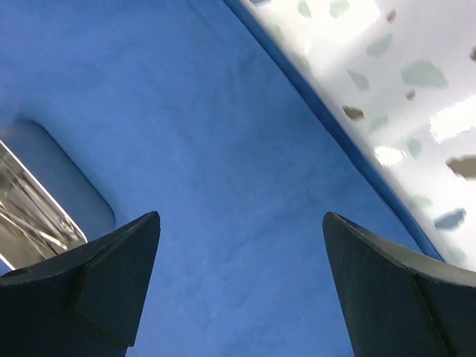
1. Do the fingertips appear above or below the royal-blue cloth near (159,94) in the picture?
Below.
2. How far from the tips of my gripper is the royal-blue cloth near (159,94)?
About 12.7 centimeters.
